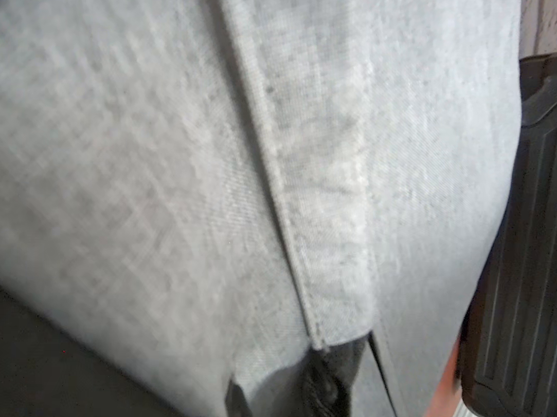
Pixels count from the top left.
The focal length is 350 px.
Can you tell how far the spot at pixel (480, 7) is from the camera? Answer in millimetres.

It's 172 millimeters away.

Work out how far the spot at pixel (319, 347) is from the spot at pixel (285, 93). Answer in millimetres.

My estimate is 94 millimeters.

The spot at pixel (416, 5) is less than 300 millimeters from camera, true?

yes

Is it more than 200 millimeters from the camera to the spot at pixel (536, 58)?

yes

